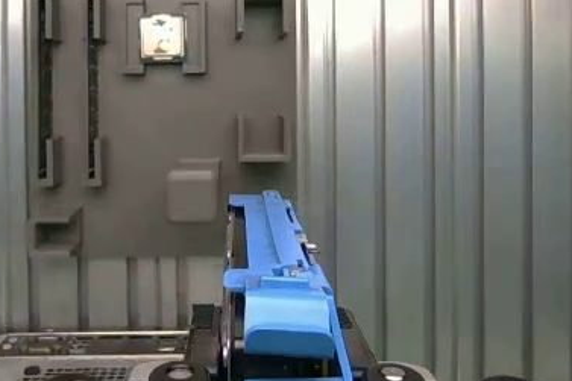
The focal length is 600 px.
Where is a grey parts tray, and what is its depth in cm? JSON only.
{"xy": [163, 82], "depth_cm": 46.8}
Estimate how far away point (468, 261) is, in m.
0.484
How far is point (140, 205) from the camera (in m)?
0.472
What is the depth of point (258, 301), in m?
0.128
